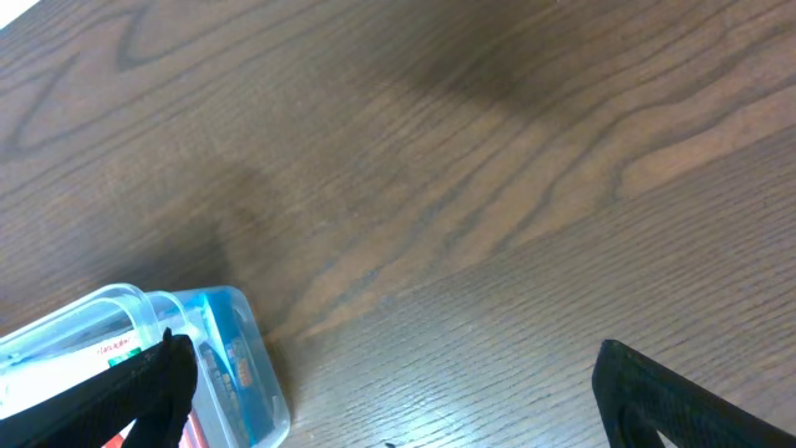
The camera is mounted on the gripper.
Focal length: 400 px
Left or right of the gripper: the container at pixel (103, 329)? -> left
Is the container still farther away than 6 centimeters along the line the tool tip is pointing? True or false? -> true
